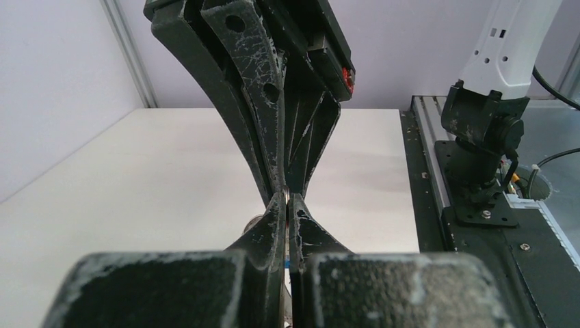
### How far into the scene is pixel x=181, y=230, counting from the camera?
424 millimeters

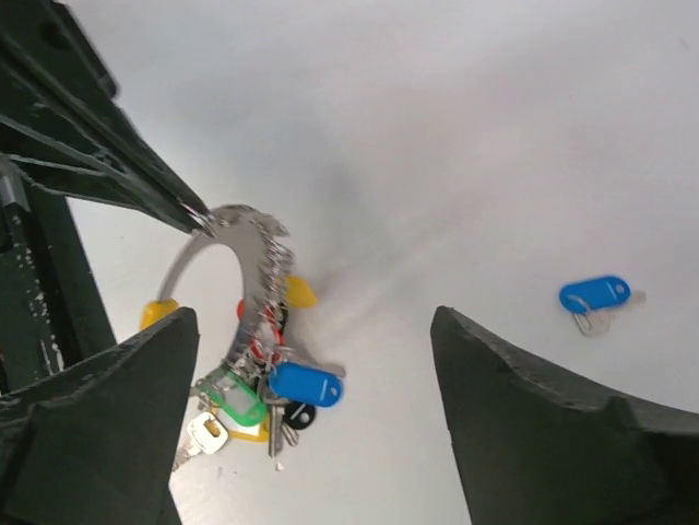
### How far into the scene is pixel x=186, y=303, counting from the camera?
340 millimeters

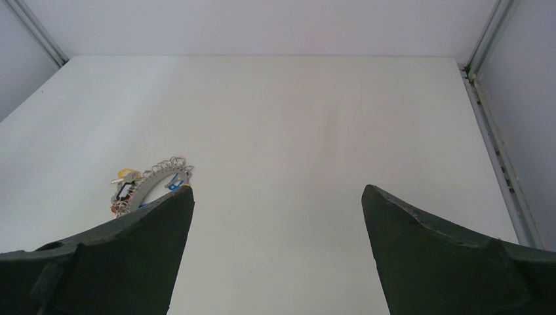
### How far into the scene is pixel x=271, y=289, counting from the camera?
391 millimeters

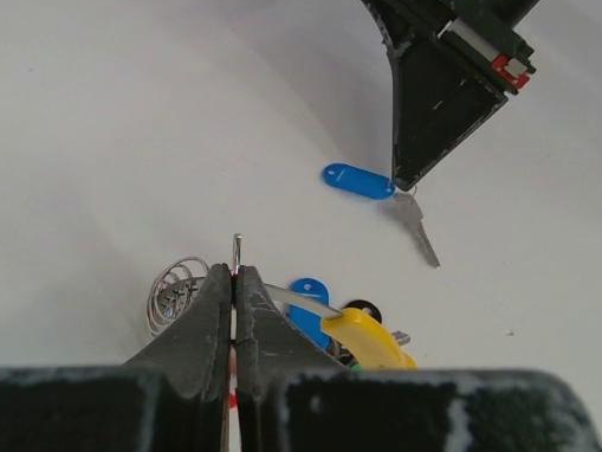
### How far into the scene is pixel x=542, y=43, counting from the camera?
474 millimeters

